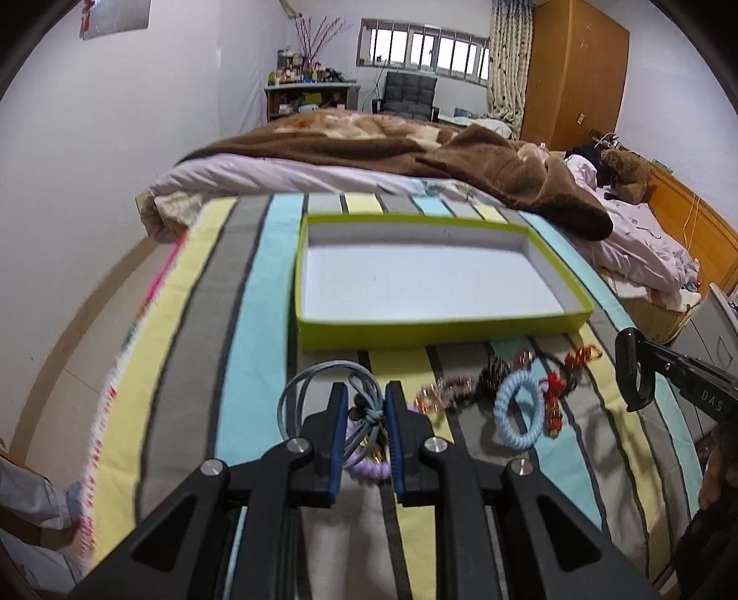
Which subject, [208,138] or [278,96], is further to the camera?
[278,96]

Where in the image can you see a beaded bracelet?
(443,393)

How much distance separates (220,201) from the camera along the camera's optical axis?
0.357 metres

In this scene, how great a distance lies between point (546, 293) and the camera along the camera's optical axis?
27.5cm

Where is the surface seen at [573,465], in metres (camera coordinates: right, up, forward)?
(0.151, -0.107, 0.144)

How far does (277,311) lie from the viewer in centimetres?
22.5

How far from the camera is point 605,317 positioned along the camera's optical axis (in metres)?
0.257

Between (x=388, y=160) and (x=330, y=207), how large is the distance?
446 millimetres

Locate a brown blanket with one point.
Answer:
(415, 153)

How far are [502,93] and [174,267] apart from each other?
272.0 cm

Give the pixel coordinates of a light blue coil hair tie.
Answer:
(514, 409)

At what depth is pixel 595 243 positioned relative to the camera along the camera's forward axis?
53.5 cm

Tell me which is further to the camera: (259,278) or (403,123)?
(403,123)

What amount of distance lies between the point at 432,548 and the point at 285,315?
0.644ft

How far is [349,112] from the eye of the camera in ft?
4.416

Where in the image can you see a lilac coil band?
(369, 469)

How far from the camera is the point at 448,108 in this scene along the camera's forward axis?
1976 millimetres

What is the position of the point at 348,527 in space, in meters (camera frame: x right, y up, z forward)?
(-0.009, -0.113, 0.122)

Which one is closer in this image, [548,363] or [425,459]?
[425,459]

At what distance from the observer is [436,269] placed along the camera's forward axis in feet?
0.912

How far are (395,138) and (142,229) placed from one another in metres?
1.214

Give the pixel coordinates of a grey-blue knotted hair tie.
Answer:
(323, 374)
